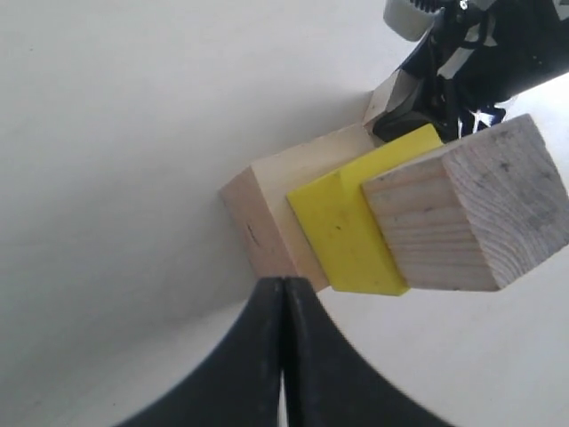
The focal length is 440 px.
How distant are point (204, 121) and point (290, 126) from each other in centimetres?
6.6

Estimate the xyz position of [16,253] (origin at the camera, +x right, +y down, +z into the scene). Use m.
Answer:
(-0.157, 0.036, 0.261)

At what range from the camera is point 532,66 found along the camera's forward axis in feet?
0.773

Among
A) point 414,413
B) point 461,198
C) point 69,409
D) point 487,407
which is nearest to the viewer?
point 414,413

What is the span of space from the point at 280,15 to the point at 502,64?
18.0 cm

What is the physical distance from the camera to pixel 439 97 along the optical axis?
0.903 feet

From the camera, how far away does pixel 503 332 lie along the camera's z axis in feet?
1.234

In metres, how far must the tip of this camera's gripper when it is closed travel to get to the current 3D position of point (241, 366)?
0.046

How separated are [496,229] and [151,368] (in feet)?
0.732

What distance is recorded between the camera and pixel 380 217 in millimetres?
180

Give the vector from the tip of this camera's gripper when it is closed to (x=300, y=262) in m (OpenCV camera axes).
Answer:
(0.008, 0.006, 0.116)

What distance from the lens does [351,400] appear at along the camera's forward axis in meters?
0.065

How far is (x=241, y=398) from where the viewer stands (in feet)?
0.212

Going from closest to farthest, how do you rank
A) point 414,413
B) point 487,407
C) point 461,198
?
point 414,413 → point 461,198 → point 487,407

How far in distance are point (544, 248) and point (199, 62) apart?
0.256 meters

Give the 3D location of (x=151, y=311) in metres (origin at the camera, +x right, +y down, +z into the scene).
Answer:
(-0.084, 0.076, 0.281)

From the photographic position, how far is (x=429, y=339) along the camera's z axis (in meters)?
0.350

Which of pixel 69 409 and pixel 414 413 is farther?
pixel 69 409

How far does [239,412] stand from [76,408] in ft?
0.809

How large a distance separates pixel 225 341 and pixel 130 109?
0.249m

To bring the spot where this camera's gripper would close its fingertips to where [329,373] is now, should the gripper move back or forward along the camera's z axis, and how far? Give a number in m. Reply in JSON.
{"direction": "back", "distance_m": 0.046}

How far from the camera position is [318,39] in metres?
0.364

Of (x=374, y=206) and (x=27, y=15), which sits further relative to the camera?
(x=27, y=15)

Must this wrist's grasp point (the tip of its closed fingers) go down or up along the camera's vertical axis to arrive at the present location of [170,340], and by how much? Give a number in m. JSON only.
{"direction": "down", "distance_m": 0.062}

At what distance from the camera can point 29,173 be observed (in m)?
0.271

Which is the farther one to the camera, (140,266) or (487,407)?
(487,407)

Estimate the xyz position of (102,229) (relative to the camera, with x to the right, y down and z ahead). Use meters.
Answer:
(-0.115, 0.023, 0.280)
